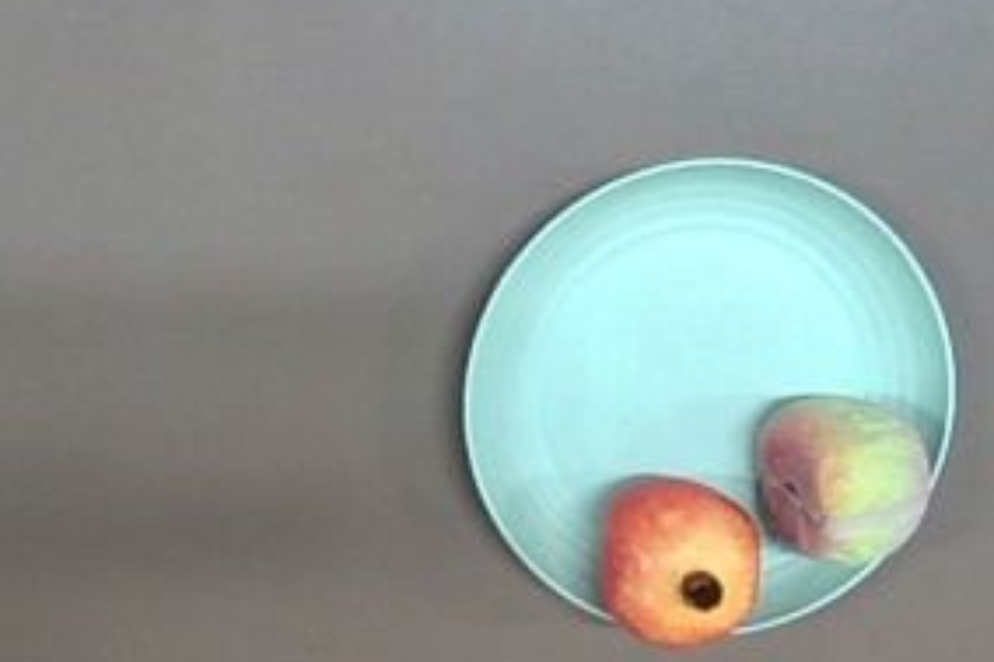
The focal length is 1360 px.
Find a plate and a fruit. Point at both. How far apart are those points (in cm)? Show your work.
Plate: pixel (712, 288), depth ≈ 62.7 cm
Fruit: pixel (680, 544), depth ≈ 59.0 cm
Difference across the image ≈ 11.6 cm
Depth difference = 62.7 − 59.0 = 3.7 cm
Distance = √(difference across the image² + depth difference²) = √(11.6² + 3.7²) = 12.2 cm
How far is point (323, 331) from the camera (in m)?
0.64
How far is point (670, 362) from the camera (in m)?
0.64
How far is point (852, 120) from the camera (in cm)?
61.3
